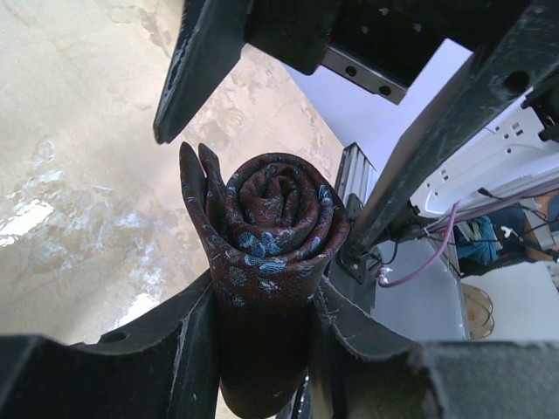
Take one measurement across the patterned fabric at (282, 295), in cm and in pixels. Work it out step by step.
Real size: about 8.6 cm
Edge pixels: (255, 157), (299, 381)
Size in pixels = sqrt((299 - 255)^2 + (381 - 157)^2) = 228 px
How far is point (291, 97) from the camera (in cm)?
69.0
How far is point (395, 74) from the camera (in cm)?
17.1
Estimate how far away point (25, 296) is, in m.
0.234
